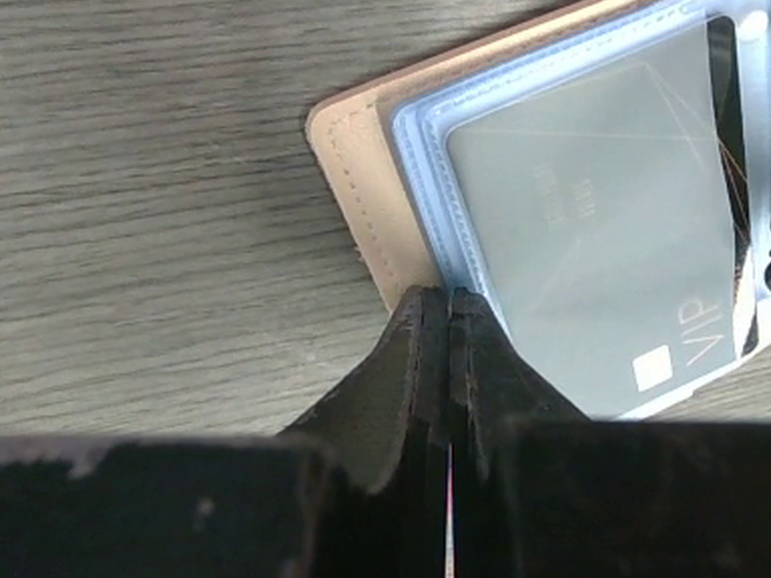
(1) Please tell me the depth of the tan cover as seen from the camera.
Solution: About 12.9 cm from the camera.
(2) Do you know how wide the grey credit card is?
Solution: 5.5 cm
